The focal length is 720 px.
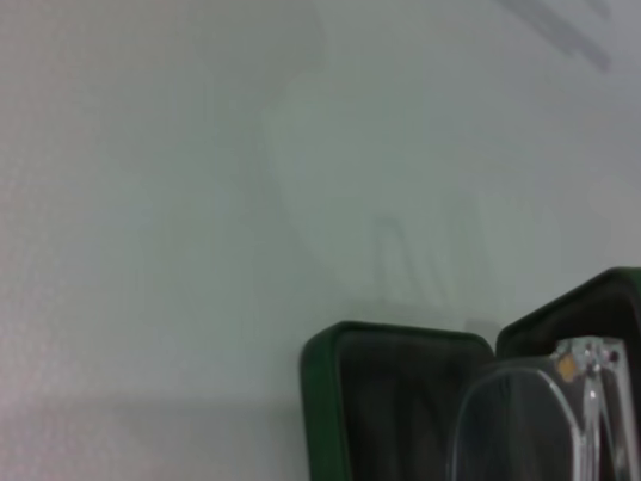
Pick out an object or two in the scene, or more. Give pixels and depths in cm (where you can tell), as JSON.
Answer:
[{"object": "open case", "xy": [401, 446], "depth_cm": 19.3}, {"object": "glasses", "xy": [556, 446]}]

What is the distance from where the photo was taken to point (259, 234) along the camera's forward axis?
208 mm

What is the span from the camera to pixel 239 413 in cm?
18.1

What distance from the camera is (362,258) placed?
0.755ft

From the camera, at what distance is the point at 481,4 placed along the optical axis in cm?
34.9

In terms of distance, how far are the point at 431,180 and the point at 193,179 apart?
10.1cm

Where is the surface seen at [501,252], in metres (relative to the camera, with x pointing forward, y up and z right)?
(0.278, -0.005, 0.069)

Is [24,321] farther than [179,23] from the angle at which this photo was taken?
No

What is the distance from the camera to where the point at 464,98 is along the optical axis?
306 millimetres

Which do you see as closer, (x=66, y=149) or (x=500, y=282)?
(x=66, y=149)

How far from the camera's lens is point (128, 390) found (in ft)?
0.544

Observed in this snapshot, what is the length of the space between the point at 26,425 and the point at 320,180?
0.118 metres

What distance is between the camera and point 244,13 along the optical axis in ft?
0.795

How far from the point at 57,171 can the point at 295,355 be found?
78 mm

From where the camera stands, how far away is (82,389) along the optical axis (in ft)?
0.523

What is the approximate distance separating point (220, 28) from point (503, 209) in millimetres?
132

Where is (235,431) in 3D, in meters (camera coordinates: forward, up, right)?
(0.178, -0.047, -0.021)
